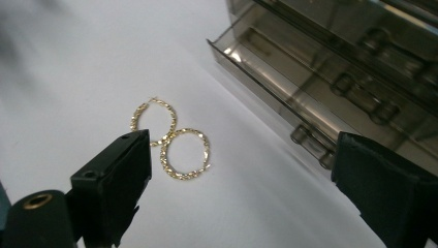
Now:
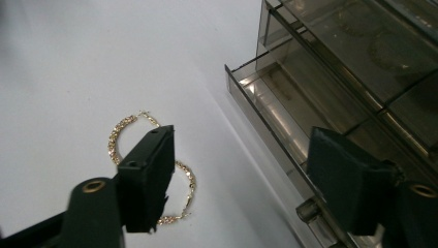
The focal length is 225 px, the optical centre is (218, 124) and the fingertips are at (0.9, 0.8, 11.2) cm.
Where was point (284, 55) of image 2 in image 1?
[255, 19]
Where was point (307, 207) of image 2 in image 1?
[298, 131]
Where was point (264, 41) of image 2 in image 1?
[234, 11]
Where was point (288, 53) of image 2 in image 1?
[258, 16]
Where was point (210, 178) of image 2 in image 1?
[219, 134]
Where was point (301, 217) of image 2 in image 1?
[295, 141]
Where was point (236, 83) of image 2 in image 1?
[221, 53]
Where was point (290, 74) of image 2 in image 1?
[266, 36]
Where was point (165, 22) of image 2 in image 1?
[149, 19]
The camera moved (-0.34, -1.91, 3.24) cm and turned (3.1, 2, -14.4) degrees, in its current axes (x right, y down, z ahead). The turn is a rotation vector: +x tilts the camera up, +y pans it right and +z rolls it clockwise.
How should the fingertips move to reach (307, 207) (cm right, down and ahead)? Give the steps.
Match in image 1: (298, 131)
Lens distortion: small
With the camera's turn undone = (298, 131) rotated by (-3.1, -2, 14.4) degrees = (284, 162)
Parallax in y = 162 - 207 = -45 px
Pixels from centre = 162 - 124 = 38 px
Depth = (focal length * move down - pixels from centre * move ahead) / parallax = (225 * (-1.91) - 38 * 3.24) / (-45) = (-429.75 - 123.12) / (-45) = -552.87 / (-45) = 12.3 cm
Right of the camera = (x - centre x) * depth / focal length = (307 - 218) * 12.3 / 225 = 4.9 cm
Down from the camera = (y - centre y) * depth / focal length = (207 - 124) * 12.3 / 225 = 4.5 cm
Offset = (right, down, depth) - fingertips = (4.9, 4.5, 12.3) - (0.9, 0.8, 11.2) = (4.0, 3.7, 1.1) cm
Is that point where the fingertips would close? no
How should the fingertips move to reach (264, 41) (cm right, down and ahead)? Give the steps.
Match in image 1: (234, 11)
Lens distortion: small
With the camera's turn undone = (234, 11) rotated by (-3.1, -2, 14.4) degrees = (251, 32)
Parallax in x = 251 - 264 = -13 px
Pixels from centre = 251 - 218 = 33 px
Depth = (focal length * move right - pixels from centre * move ahead) / parallax = (225 * (-0.34) - 33 * 3.24) / (-13) = (-76.5 - 106.92) / (-13) = -183.42 / (-13) = 14.1 cm
Right of the camera = (x - centre x) * depth / focal length = (264 - 218) * 14.1 / 225 = 2.9 cm
Down from the camera = (y - centre y) * depth / focal length = (41 - 124) * 14.1 / 225 = -5.2 cm
Offset = (right, down, depth) - fingertips = (2.9, -5.2, 14.1) - (0.9, 0.8, 11.2) = (2.0, -6.0, 2.9) cm
Is that point where the fingertips would close? no
